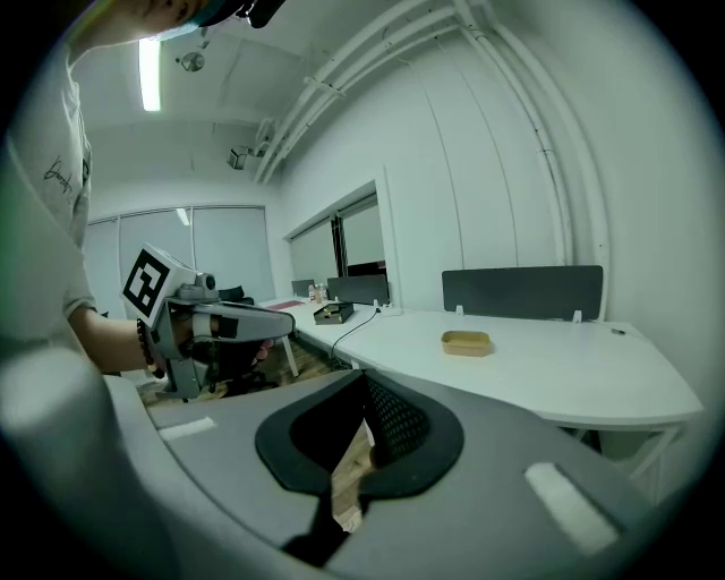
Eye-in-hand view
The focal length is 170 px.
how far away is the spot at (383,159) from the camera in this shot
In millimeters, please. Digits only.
1156

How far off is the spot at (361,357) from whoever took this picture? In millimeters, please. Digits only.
643

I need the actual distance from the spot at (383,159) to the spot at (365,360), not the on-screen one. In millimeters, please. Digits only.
1398

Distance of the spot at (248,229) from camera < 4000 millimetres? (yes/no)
yes

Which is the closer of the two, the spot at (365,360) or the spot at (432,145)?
spot at (365,360)

